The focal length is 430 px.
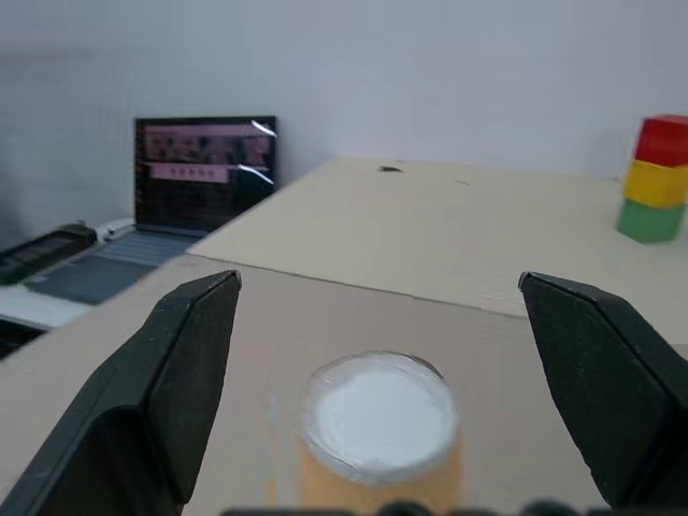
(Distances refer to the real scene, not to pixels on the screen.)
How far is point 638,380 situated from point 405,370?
0.231 feet

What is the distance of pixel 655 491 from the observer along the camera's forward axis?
0.062 m

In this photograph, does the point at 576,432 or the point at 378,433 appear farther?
the point at 378,433

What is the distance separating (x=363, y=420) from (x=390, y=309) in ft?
0.687

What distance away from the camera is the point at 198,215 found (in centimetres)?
79.1

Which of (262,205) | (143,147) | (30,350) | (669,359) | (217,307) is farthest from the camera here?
(143,147)

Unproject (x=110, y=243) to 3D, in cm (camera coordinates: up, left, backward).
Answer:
(2.8, 44.0, -78.6)

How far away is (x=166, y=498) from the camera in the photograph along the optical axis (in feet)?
0.222

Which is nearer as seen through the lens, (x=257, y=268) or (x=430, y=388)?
(x=430, y=388)

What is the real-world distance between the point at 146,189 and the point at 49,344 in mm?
599

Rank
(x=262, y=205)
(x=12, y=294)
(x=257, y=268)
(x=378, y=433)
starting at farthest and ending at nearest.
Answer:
1. (x=12, y=294)
2. (x=262, y=205)
3. (x=257, y=268)
4. (x=378, y=433)

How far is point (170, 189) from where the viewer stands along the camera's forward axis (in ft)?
2.637

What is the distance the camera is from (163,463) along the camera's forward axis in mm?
64

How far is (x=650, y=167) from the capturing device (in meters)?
0.386

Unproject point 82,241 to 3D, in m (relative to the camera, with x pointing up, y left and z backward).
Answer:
(0.031, 0.477, -0.761)

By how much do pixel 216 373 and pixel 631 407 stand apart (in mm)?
74

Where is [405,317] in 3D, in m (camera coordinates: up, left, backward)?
(-0.044, -0.045, -0.314)

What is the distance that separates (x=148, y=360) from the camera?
0.212 ft

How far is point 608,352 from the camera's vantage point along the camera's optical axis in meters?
0.071

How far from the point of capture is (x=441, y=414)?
0.383ft

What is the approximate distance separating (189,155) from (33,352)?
568mm

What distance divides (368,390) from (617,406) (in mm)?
70

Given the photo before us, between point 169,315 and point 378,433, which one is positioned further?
point 378,433
